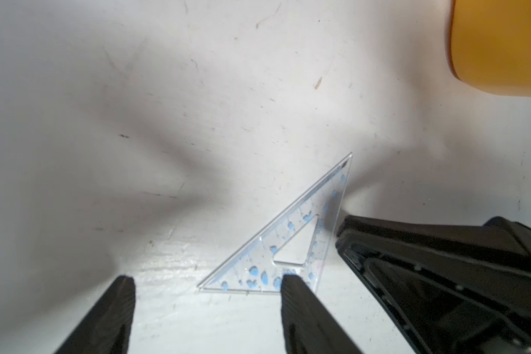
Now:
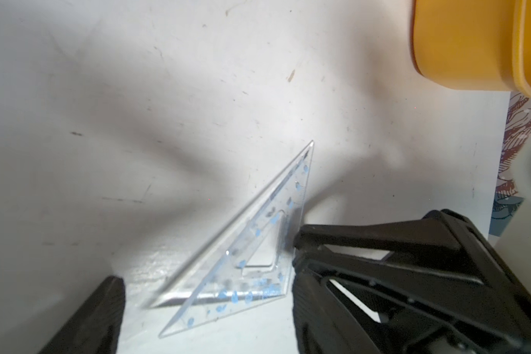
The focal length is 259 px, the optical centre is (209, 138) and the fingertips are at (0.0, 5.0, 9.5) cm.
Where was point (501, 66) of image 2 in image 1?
out of view
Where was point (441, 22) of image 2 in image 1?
[481, 26]
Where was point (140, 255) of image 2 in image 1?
[173, 244]
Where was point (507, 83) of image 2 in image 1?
out of view
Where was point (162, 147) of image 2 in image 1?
[195, 148]
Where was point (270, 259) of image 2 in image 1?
[303, 258]
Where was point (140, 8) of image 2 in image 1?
[179, 25]
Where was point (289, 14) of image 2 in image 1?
[317, 24]
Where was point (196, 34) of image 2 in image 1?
[228, 46]
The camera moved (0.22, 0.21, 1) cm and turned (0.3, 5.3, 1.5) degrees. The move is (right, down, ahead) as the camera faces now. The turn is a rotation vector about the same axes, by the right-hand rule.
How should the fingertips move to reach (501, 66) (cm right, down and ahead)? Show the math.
Same point in image 1: out of view, so can't triangulate
Depth by eye ~ 18.4 cm
Right of the camera ~ 20.9 cm
Down from the camera ~ -4.8 cm
Offset = (right, down, depth) - fingertips = (20.9, -4.8, 18.4) - (0.0, 5.0, 9.5) = (20.9, -9.8, 8.9) cm
Between the fingers? no
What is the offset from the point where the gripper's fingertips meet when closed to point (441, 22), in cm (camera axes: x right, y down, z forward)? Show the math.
Same point in image 1: (481, 26)
Lens distortion: small
Corrected for the turn = (481, 26) rotated by (-0.3, -5.3, -1.5) degrees = (432, 31)
Parallax in x = 432 - 441 = -9 px, too small to triangulate
Depth by eye ~ 20.3 cm
Right of the camera ~ 18.3 cm
Down from the camera ~ -8.5 cm
Offset = (right, down, depth) - fingertips = (18.3, -8.5, 20.3) - (0.0, 5.0, 9.5) = (18.3, -13.5, 10.8) cm
Between the fingers? no
